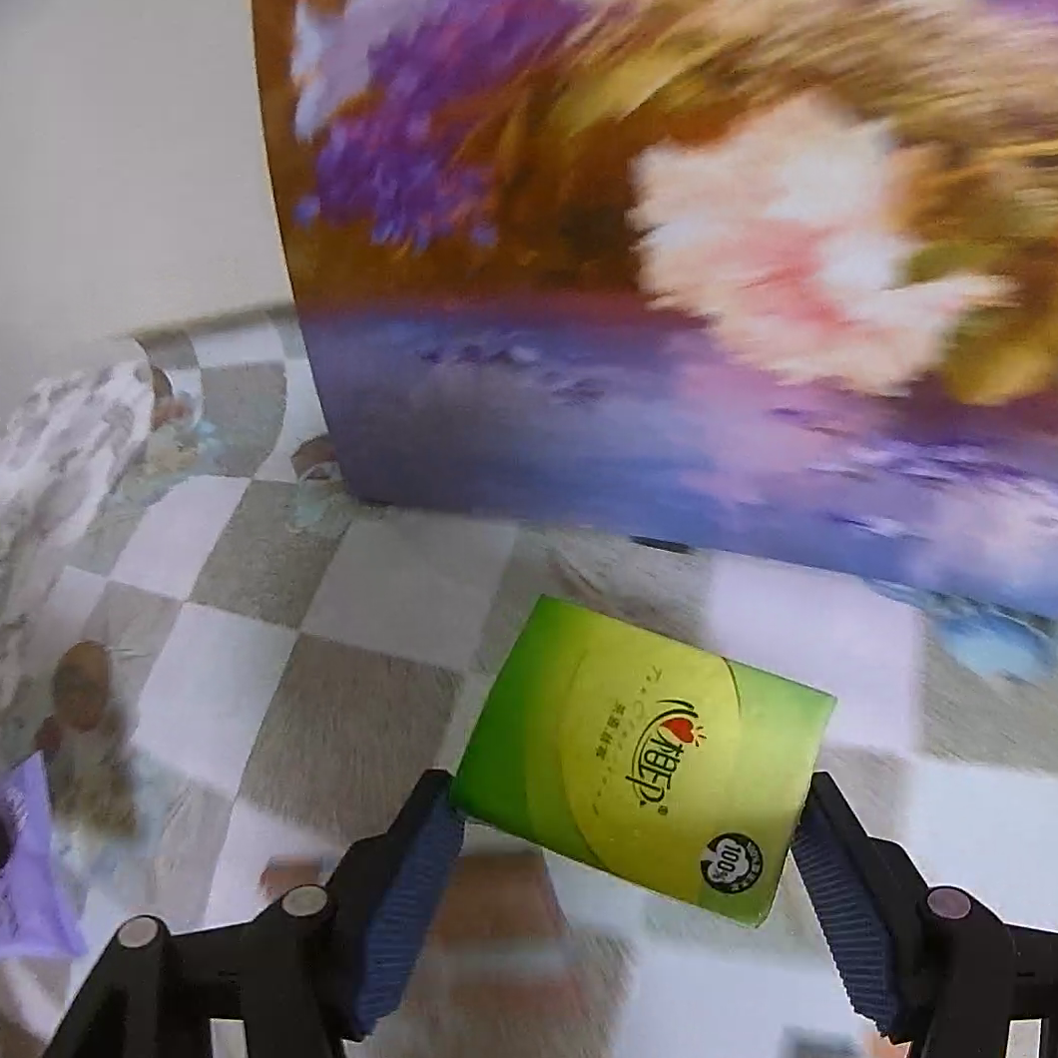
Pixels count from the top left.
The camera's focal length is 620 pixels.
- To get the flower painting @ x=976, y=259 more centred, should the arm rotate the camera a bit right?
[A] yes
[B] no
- A
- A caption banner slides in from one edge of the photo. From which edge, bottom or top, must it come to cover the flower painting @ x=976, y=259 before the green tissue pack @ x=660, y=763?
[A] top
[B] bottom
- A
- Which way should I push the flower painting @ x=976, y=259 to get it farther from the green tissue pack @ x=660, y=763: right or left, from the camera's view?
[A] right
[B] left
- A
